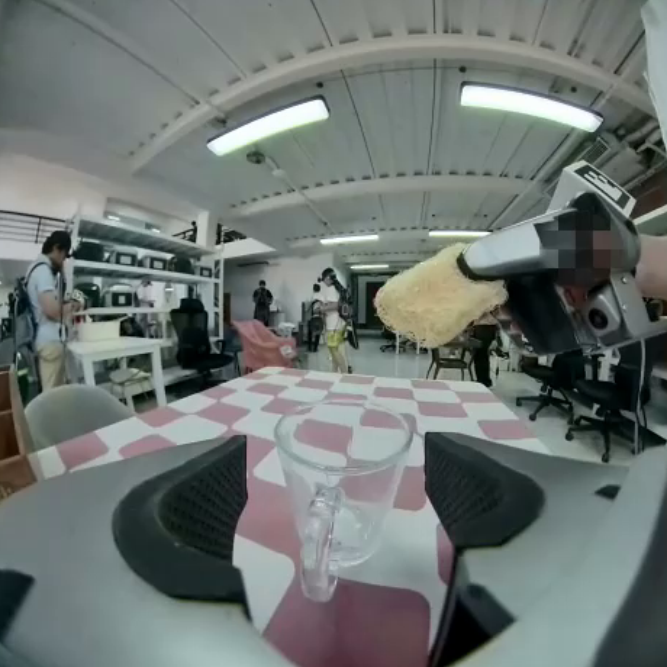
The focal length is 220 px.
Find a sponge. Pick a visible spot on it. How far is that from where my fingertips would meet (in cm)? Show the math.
Where the fingertips would meet: at (356, 430), depth ≈ 11.0 cm
Sponge: at (431, 300), depth ≈ 12.9 cm
Ahead = object depth - fingertip depth = 12.9 - 11.0 = 1.9 cm
Right of the fingertips ≈ 4.8 cm
Down from the fingertips ≈ -7.2 cm
Distance = √(ahead² + right² + down²) = √(1.9² + 4.8² + (-7.2)²) = 8.9 cm
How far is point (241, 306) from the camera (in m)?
5.45
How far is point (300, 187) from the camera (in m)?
3.01
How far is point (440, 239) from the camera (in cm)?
469.5
